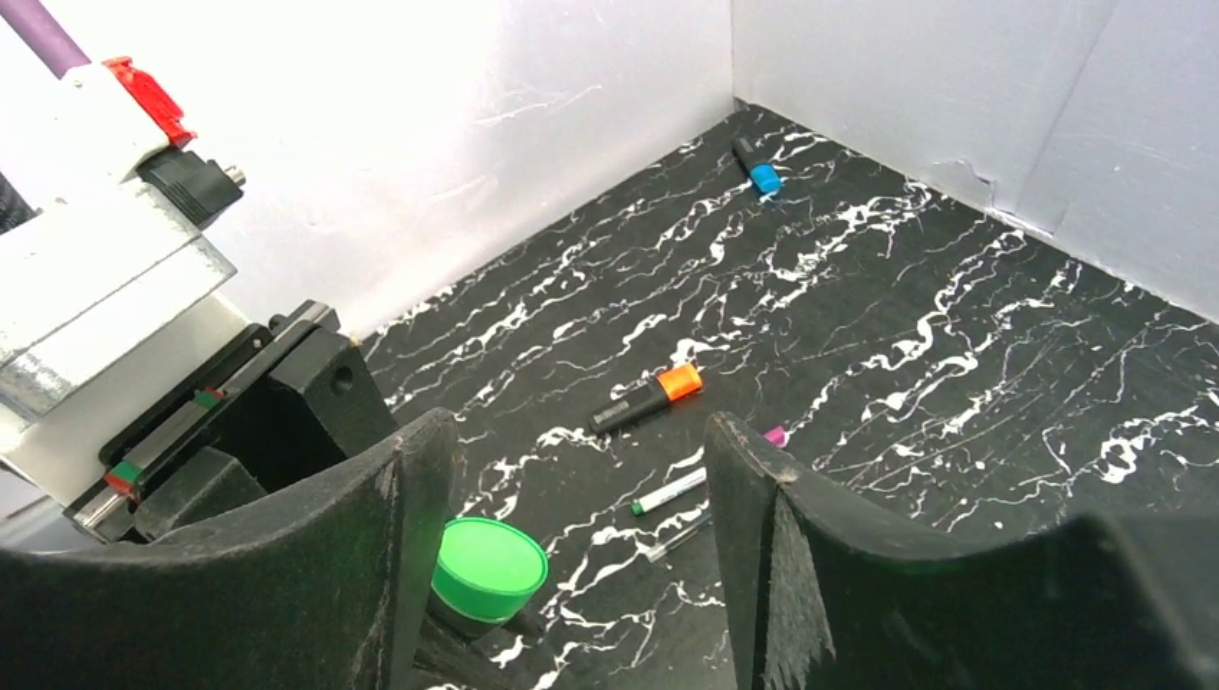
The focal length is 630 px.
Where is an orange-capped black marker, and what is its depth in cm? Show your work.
Location: (674, 381)
Opposite edges: (591, 429), (696, 372)
Span in the image = √((696 - 591)² + (429 - 372)²) = 119 px
True span ≈ 10.6 cm
Distance = focal length · true span / span in the image = 630 · 10.6 / 119 = 56.1 cm
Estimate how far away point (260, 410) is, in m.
0.161
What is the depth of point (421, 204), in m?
0.667
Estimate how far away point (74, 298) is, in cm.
10.4
